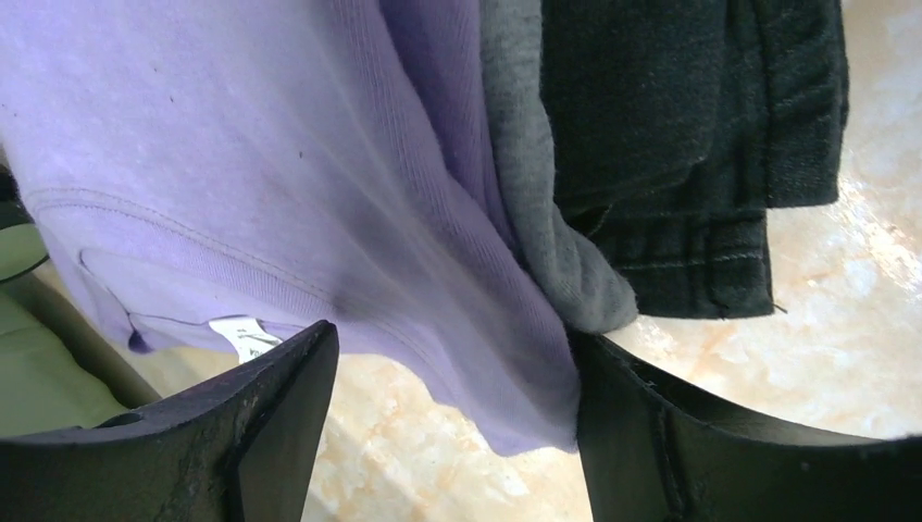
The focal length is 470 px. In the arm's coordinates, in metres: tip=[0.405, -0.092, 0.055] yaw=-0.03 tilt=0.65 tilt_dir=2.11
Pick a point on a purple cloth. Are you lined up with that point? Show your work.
Purple cloth: pixel (248, 140)
Spot straight below the gripper: (449, 328)
Gap right in the image ≈ -0.034 m
Gap up in the image ≈ 0.059 m
Image right, in the arm's axes = (cos(yaw), sin(yaw)) = (cos(-0.03), sin(-0.03)) = (1.000, -0.030)
Image up, in the arm's axes = (-sin(yaw), cos(yaw)) = (0.030, 1.000)
Move = gap right × image right + gap up × image up = -0.034 × (1.000, -0.030) + 0.059 × (0.030, 1.000) = (-0.032, 0.060) m
Target = tip + move = (0.405, -0.092) + (-0.032, 0.060) = (0.373, -0.032) m
Distance to move = √((-0.032)² + 0.060²) = 0.068 m
Lined up (within 0.02 m)? 0.068 ≥ 0.02, so no
